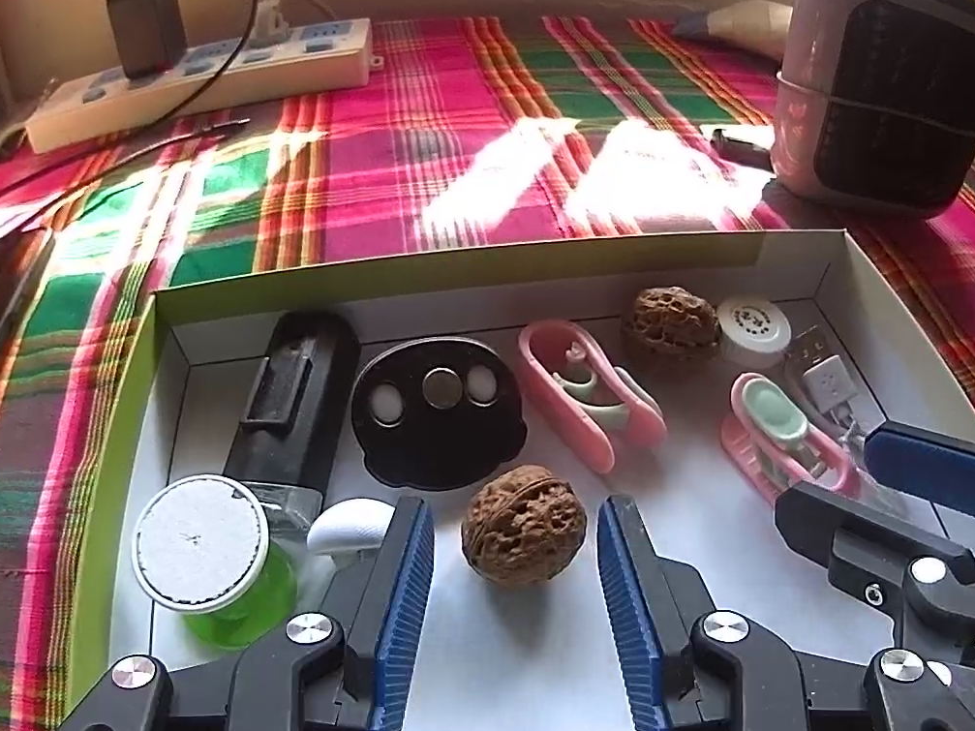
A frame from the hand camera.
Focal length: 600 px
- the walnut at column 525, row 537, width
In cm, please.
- 3.0 cm.
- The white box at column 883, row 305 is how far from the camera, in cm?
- 17.7 cm.
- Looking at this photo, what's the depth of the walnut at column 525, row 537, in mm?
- 129 mm.
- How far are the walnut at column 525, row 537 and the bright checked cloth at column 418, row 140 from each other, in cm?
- 22.4 cm.
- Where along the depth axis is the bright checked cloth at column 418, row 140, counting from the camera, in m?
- 0.286 m.
